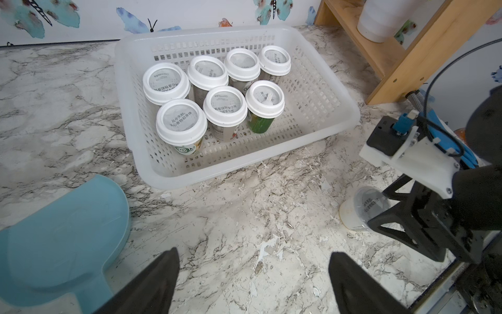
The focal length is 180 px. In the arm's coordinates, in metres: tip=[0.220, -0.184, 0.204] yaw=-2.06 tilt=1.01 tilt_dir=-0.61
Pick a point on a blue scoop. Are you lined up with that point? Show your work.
Blue scoop: at (62, 230)
Spot straight below the gripper: (229, 265)
Offset right in the image ~ -0.231 m
Offset up in the image ~ 0.039 m
Image right, in the arm's axes = (cos(yaw), sin(yaw)) = (cos(-2.06), sin(-2.06)) = (-0.470, -0.883)
Image up, in the arm's axes = (-sin(yaw), cos(yaw)) = (0.883, -0.470)
Move = offset right * image right + offset up * image up = -0.231 * (-0.470, -0.883) + 0.039 * (0.883, -0.470) = (0.143, 0.186) m
Goal = tip + move = (0.220, -0.184) + (0.143, 0.186) = (0.363, 0.002) m
Length of the move = sqrt(0.143**2 + 0.186**2) = 0.235 m
Lined up (within 0.02 m)? 0.235 >= 0.02, so no
